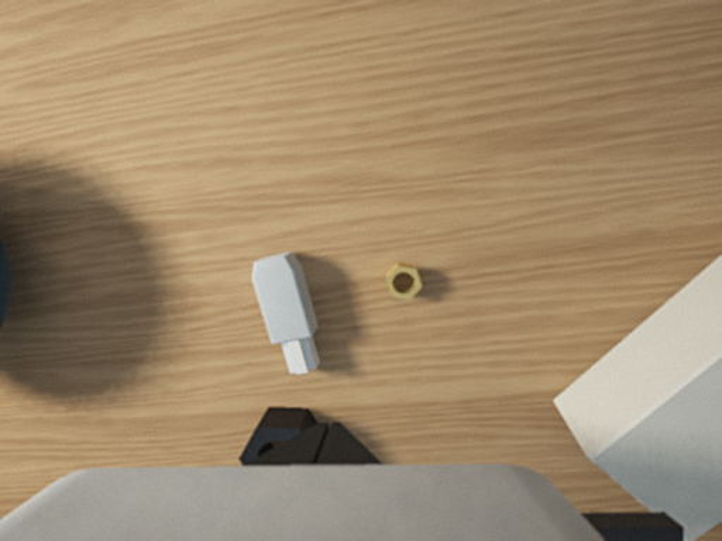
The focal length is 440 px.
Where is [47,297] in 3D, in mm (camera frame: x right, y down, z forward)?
(-144, 13, 201)

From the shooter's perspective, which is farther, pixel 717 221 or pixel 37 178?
pixel 37 178

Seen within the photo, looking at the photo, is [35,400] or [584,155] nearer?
[584,155]

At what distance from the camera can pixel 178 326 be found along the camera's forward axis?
7.74 inches

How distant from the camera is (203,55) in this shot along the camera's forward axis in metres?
0.168

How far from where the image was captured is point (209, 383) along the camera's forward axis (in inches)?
7.93

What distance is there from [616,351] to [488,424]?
6.0 cm

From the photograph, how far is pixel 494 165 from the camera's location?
0.165 metres

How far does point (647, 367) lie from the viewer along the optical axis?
153 mm

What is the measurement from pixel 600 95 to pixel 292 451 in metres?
0.155

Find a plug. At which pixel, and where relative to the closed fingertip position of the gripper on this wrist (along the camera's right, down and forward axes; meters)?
(286, 309), offset (-0.020, -0.038, 0.031)

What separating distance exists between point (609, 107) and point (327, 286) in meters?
0.125

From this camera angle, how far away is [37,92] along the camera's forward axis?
0.179 metres

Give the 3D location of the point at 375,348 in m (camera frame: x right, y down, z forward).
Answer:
(0.006, 0.034, 0.188)

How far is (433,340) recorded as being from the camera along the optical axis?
184mm

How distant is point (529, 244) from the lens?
170 millimetres

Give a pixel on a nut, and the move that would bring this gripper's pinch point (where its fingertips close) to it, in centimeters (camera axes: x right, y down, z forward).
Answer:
(404, 292), offset (2.7, -4.5, 3.2)

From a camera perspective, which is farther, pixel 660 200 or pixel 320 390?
pixel 320 390

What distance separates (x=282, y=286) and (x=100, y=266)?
88 millimetres
